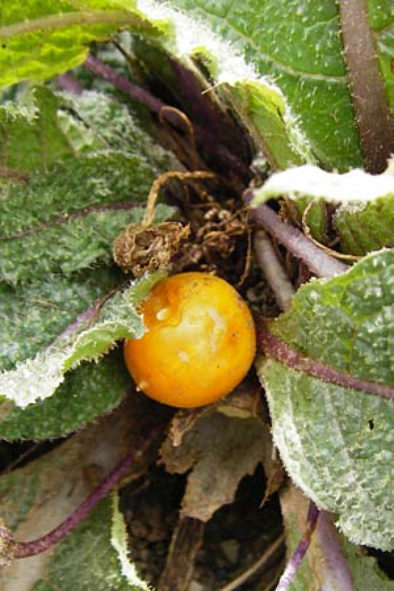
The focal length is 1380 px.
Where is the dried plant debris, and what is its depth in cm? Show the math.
Pixel: (214, 457)
Edge pixels: (181, 515), (250, 415)
Apparent size = √((250 − 181)² + (515 − 415)²) = 121 px
Real size ≈ 2.8 cm
Depth = focal length × real size ÷ apparent size = 1380 × 2.8 ÷ 121 = 31.9 cm
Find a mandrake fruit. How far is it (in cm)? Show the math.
Pixel: (192, 340)
Edge pixels: (162, 402), (222, 280)
Apparent size = √((222 − 162)² + (402 − 280)²) = 136 px
Real size ≈ 2.9 cm
Depth = focal length × real size ÷ apparent size = 1380 × 2.9 ÷ 136 = 29.4 cm
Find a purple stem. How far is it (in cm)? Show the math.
Pixel: (167, 114)
Edge pixels: (87, 58), (250, 175)
Apparent size = √((250 − 87)² + (175 − 58)²) = 201 px
Real size ≈ 5.1 cm
Depth = focal length × real size ÷ apparent size = 1380 × 5.1 ÷ 201 = 35.0 cm
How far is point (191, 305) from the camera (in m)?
0.29
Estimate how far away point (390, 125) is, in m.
0.30
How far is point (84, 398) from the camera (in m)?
0.30
